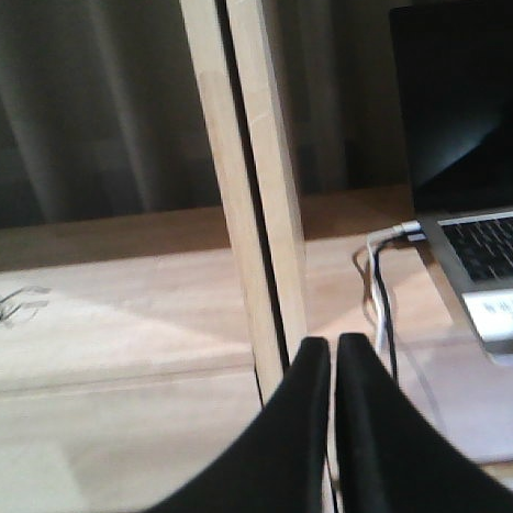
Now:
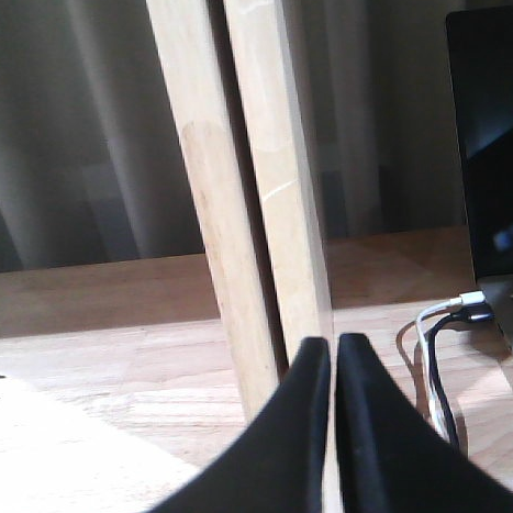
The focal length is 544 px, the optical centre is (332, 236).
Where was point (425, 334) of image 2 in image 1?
[373, 250]
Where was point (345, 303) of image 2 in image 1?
[315, 235]
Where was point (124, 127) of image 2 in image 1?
[131, 104]
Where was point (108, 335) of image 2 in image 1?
[127, 263]
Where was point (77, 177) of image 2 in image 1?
[90, 146]
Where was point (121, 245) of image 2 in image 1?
[128, 205]
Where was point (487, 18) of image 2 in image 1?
[422, 11]
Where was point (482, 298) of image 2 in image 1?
[418, 226]
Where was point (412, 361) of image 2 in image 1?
[364, 270]
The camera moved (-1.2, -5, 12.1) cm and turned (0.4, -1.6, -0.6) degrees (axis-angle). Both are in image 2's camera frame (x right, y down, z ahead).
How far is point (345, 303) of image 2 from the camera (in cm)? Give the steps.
In image 1: (315, 235)
Lens distortion: small
Without the rotation = (315, 235) rotated by (-0.4, 1.6, 0.6) degrees = (330, 239)
Disparity in y = 239 - 303 = -64 px
Pixels from centre = 239 - 236 = 3 px
Depth = (focal length * move down - pixels from centre * move ahead) / disparity = (544 * (-5) - 3 * 12.1) / (-64) = (-2720 - 36.3) / (-64) = -2756.3 / (-64) = 43.1 cm
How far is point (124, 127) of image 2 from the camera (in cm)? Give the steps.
In image 1: (131, 104)
Lens distortion: small
Without the rotation = (131, 104) rotated by (-0.4, 1.6, 0.6) degrees = (150, 107)
Disparity in x = 150 - 124 = 26 px
Pixels from centre = 150 - 332 = -182 px
Depth = (focal length * move right - pixels from centre * move ahead) / disparity = (544 * (-1.2) - (-182) * 12.1) / 26 = (-652.8 - (-2202.2)) / 26 = 1549.4 / 26 = 59.6 cm
